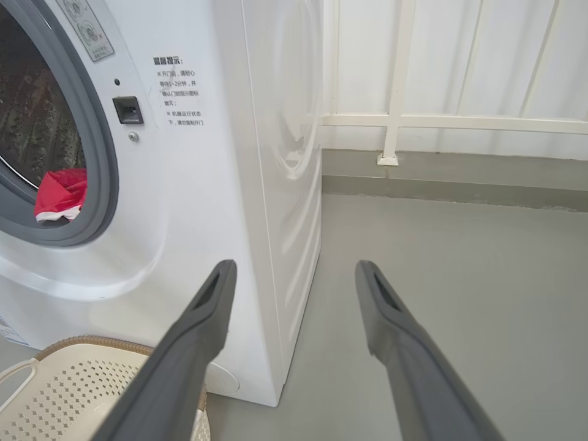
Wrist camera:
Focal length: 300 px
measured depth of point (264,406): 18.4 in
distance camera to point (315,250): 26.1 in
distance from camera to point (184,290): 12.8 in
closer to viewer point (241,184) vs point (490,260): point (241,184)
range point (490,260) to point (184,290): 28.5 in
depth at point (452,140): 43.1 in
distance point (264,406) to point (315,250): 12.3 in
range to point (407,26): 31.9 in
